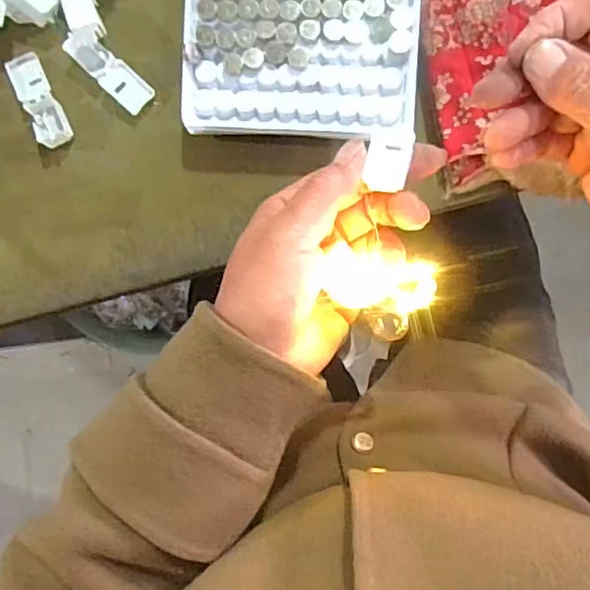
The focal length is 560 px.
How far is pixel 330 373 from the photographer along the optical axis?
568 mm

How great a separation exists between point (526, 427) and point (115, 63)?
35.5 cm

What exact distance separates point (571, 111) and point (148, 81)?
23.8 cm

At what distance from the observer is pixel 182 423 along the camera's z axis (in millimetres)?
251

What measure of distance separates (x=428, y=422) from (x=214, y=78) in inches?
9.97

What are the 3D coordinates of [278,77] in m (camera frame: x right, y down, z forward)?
(-0.008, -0.119, 0.326)

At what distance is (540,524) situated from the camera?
0.735 feet

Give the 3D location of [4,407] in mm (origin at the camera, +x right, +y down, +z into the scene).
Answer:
(-559, 225, 1112)

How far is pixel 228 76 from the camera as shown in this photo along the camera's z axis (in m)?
0.329

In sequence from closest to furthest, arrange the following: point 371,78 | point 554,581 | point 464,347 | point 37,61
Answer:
point 554,581 → point 371,78 → point 37,61 → point 464,347

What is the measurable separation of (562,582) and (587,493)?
0.649 feet

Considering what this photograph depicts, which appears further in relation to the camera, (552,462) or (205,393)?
(552,462)

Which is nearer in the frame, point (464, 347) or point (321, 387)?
point (321, 387)

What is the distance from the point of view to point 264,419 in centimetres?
26.6

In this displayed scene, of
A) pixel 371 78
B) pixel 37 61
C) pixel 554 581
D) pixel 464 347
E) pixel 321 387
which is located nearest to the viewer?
pixel 554 581

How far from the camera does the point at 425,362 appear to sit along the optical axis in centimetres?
46.8

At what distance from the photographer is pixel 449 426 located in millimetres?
374

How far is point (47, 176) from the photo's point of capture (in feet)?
1.179

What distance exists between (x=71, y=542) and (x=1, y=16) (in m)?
0.292

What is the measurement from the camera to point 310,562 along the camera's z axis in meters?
0.248

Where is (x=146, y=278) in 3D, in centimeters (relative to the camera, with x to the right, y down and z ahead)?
(-9.0, -0.8, 35.3)

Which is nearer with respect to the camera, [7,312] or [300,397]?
[300,397]

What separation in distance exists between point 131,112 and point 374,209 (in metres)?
0.166
